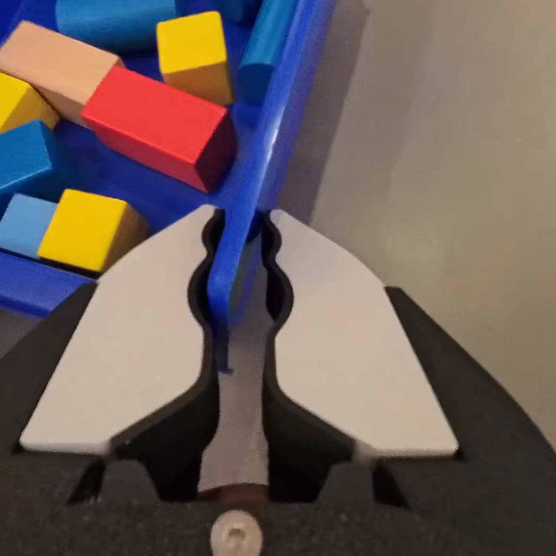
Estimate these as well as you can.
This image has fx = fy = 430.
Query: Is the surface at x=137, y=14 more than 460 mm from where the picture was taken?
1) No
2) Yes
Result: 1)
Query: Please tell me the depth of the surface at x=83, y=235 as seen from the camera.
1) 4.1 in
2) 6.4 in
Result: 2)
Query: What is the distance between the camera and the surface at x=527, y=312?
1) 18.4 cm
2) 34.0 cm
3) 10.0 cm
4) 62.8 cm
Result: 1)
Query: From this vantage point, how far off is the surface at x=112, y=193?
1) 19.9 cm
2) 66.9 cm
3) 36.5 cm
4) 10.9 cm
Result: 1)
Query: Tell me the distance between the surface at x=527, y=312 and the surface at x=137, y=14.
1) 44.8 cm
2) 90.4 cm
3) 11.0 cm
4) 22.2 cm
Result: 4)
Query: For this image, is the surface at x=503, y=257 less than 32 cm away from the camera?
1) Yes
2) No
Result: 1)
